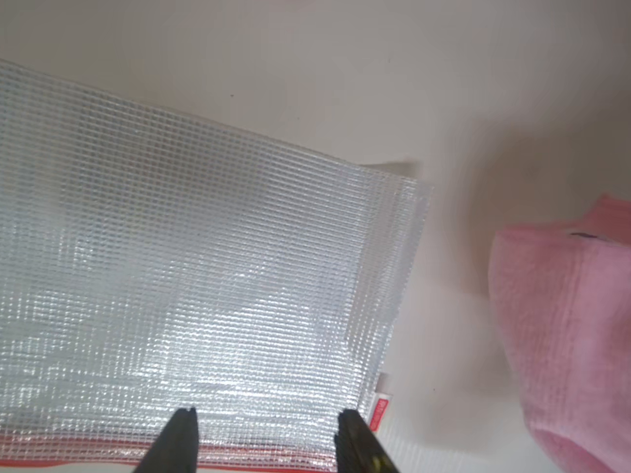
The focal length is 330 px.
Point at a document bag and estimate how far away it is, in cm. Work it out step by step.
Location: (130, 279)
Opposite edges: (84, 462), (175, 113)
Size in the image = √((175 − 84)² + (462 − 113)²) = 361 px
Physical size ≈ 17.9 cm
Depth = focal length × physical size ÷ size in the image = 330 × 17.9 ÷ 361 = 16.4 cm
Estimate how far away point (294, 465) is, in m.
0.204
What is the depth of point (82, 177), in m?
0.153
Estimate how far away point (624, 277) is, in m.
0.135
